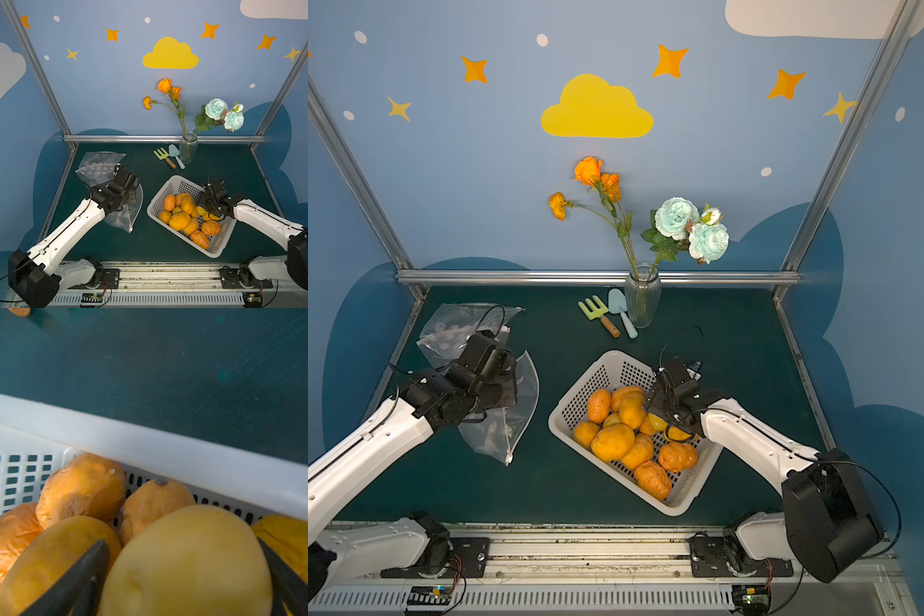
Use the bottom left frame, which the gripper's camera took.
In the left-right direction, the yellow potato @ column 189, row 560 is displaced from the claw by 0.5 cm to the right.
